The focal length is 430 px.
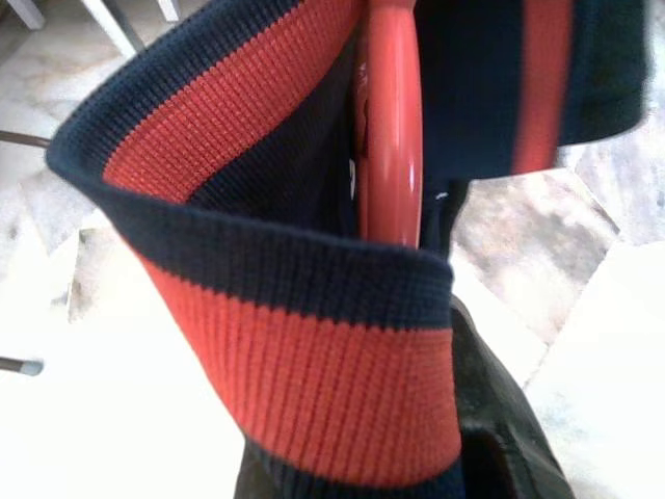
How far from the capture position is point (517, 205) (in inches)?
32.35

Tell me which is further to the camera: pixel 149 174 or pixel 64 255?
pixel 64 255

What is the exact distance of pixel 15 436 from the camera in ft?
2.180

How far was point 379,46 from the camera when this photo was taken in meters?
0.066

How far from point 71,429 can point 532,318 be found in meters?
0.773

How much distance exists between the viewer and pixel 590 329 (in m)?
0.701

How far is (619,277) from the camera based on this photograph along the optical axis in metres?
0.742

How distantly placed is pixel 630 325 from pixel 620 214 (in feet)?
0.741

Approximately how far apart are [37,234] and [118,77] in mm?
968

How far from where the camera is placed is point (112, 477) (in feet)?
2.071

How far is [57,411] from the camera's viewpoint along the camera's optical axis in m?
0.671

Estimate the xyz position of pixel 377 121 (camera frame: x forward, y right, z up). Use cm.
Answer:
(6.5, 0.7, 2.0)

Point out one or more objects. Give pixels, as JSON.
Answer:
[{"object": "navy-and-red ribbed knit collar", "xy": [313, 353]}]

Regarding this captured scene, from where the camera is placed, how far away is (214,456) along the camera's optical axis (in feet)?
2.066

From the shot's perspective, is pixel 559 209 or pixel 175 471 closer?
pixel 175 471

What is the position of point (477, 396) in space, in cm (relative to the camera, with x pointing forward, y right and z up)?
(6.2, 2.1, -2.2)

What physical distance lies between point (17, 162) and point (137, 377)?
2.013 ft

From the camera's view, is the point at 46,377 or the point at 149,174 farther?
the point at 46,377
